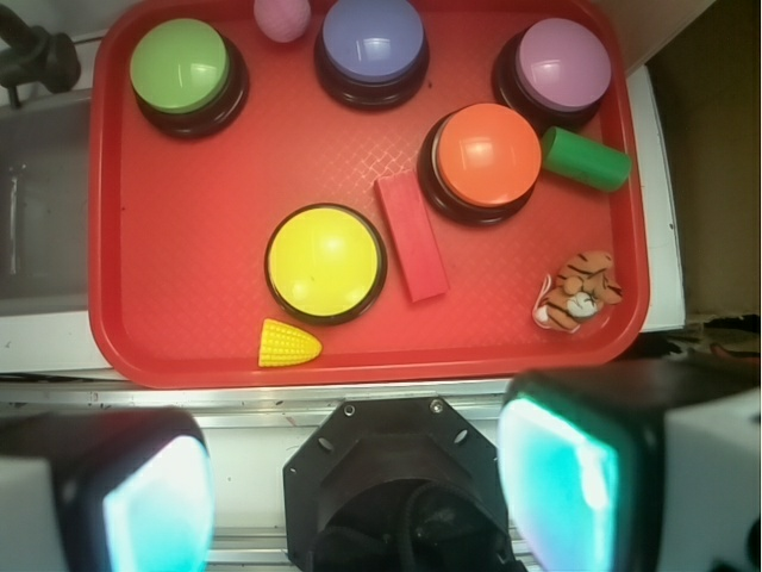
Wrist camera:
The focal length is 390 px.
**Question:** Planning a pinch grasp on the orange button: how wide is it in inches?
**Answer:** Just about 3.0in.

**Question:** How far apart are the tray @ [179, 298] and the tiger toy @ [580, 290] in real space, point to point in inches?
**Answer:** Around 11.3in.

